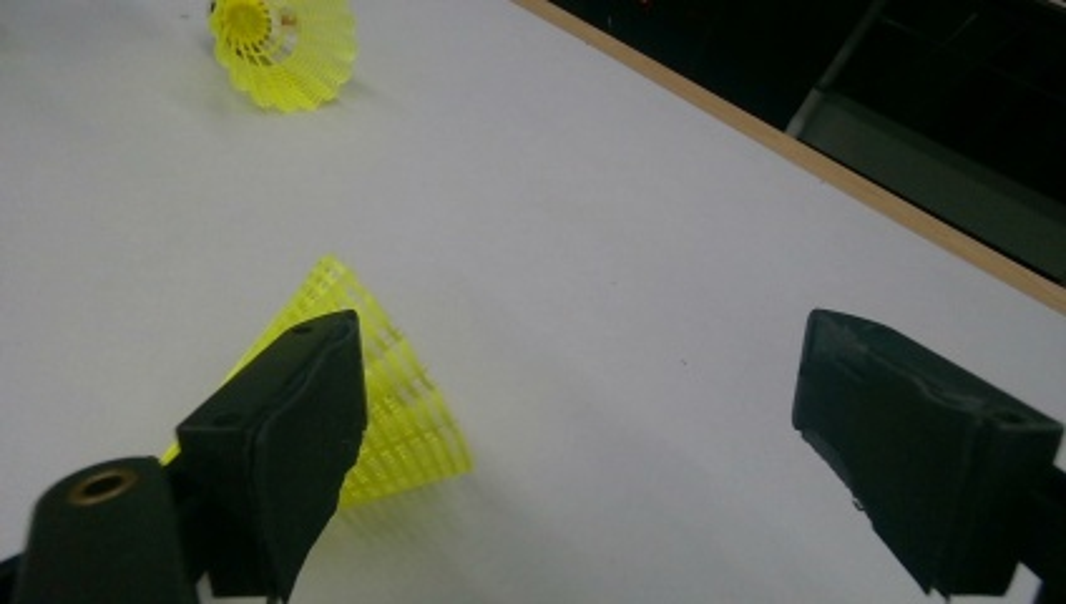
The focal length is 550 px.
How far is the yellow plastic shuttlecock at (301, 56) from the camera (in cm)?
24.3
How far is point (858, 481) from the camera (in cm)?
8.0
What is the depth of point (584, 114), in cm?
33.7
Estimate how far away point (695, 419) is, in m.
0.196
